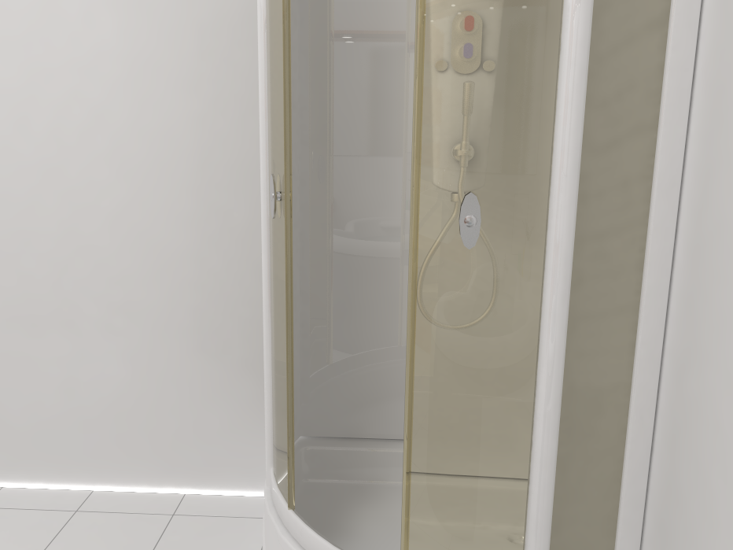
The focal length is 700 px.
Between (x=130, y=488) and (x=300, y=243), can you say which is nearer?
(x=300, y=243)

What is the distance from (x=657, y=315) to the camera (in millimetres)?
1383

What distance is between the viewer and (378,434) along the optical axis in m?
2.39

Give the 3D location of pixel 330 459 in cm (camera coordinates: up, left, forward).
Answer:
(-62, 12, 235)

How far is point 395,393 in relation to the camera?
2.35m

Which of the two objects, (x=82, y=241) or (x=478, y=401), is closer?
(x=478, y=401)

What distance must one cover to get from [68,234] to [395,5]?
4.22 feet

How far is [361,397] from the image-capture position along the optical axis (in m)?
2.36

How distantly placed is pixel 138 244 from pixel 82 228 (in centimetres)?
19

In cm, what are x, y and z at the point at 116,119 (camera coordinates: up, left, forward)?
(50, 79, 222)

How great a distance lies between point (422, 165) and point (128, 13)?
130cm

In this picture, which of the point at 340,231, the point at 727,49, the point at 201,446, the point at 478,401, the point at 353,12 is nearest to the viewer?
the point at 727,49

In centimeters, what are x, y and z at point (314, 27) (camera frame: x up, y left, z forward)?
(75, 16, 211)

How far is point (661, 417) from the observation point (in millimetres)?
1414

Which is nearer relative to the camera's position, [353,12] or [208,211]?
[353,12]

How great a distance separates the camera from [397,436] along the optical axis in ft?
7.83

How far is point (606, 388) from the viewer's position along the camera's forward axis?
1.41 m

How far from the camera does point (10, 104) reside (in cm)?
222

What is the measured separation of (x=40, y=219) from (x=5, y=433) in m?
0.80

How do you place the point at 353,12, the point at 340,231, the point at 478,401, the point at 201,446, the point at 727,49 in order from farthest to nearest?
the point at 201,446 → the point at 340,231 → the point at 353,12 → the point at 478,401 → the point at 727,49

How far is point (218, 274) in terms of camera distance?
2.31 metres

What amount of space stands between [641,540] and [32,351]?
6.52 ft

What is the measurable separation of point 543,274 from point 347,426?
1.23 metres
